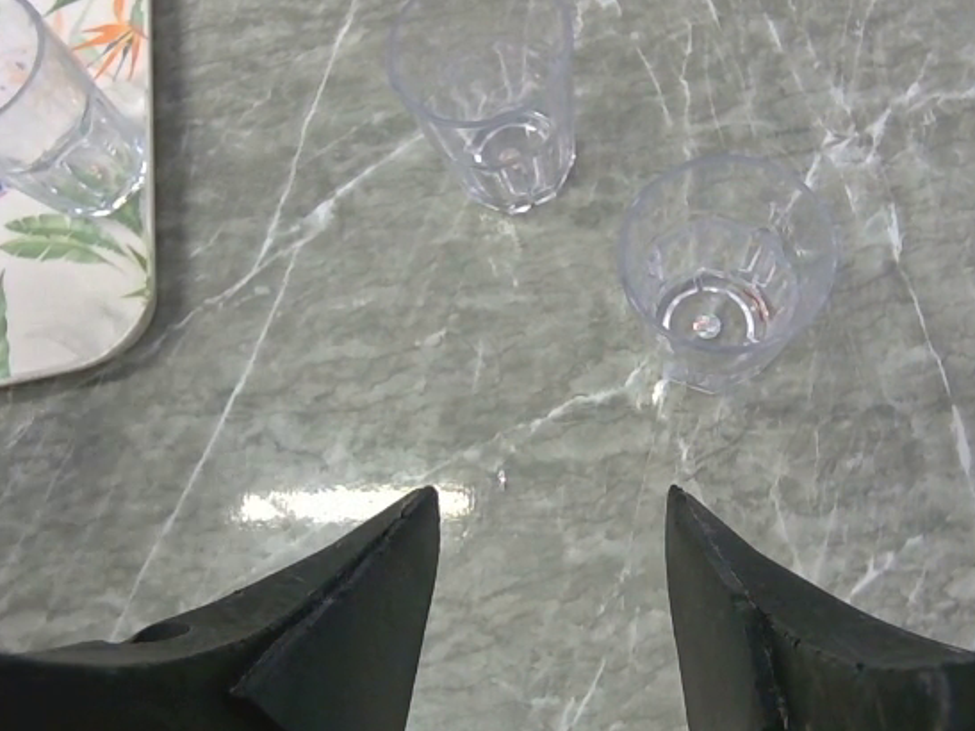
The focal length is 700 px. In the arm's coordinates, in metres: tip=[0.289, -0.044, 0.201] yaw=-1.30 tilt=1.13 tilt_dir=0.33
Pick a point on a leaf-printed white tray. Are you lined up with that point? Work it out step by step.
Leaf-printed white tray: at (73, 280)
Going straight down, the gripper lands at: (614, 558)
Error right in the image ≈ -0.307 m
Error up in the image ≈ 0.156 m
Image right, in the arm's axes = (cos(yaw), sin(yaw)) = (cos(-1.30), sin(-1.30)) = (0.267, -0.964)
Image up, in the arm's axes = (-sin(yaw), cos(yaw)) = (0.964, 0.267)
Move = error right * image right + error up * image up = -0.307 * (0.267, -0.964) + 0.156 * (0.964, 0.267) = (0.068, 0.338) m
Target = tip + move = (0.289, -0.044) + (0.068, 0.338) = (0.357, 0.294) m
Length of the move = sqrt(0.068^2 + 0.338^2) = 0.345 m
Lined up (within 0.02 m)? 0.345 >= 0.02, so no
